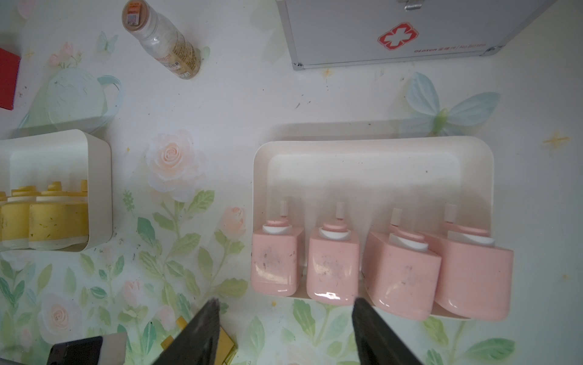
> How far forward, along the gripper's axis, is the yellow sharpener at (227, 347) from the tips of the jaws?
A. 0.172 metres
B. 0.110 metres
B
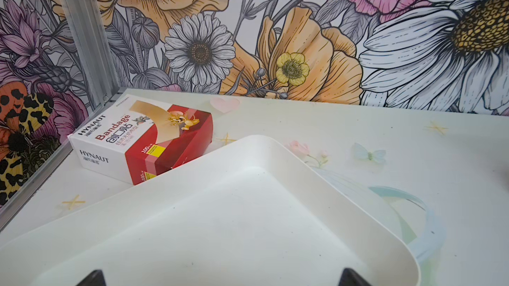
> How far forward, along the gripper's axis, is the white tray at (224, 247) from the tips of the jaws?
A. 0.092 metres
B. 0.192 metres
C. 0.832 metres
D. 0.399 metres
A
